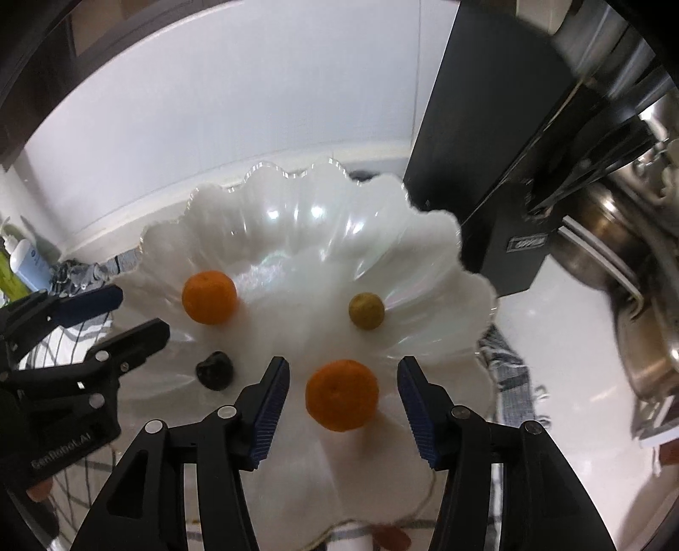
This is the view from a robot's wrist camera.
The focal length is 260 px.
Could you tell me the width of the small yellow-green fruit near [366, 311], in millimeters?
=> 26 mm
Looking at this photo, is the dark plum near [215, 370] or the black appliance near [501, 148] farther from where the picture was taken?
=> the dark plum
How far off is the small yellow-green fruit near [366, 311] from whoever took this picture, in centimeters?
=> 18.3 cm
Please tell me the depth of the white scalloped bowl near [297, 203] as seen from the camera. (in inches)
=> 9.0 in
